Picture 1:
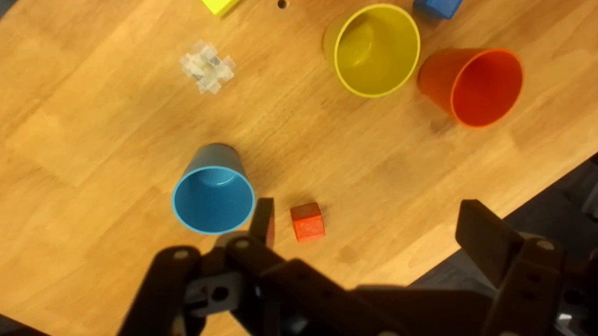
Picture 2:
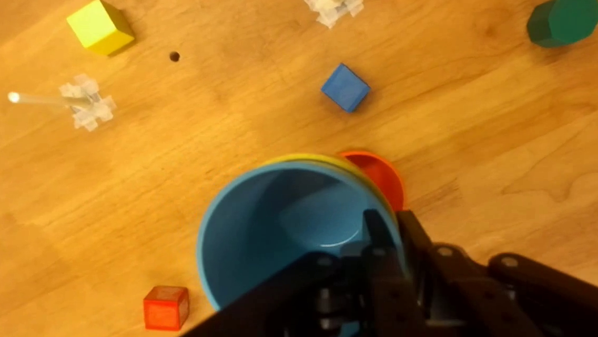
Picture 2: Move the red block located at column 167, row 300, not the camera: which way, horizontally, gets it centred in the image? right
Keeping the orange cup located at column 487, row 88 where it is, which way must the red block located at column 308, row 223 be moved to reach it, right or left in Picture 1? right
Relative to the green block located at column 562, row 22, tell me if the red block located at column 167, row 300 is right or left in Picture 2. left
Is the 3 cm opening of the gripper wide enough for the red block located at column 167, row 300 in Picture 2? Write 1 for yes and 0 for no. 0
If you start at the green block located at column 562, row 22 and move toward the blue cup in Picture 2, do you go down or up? down
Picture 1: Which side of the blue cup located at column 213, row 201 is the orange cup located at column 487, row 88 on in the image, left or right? right
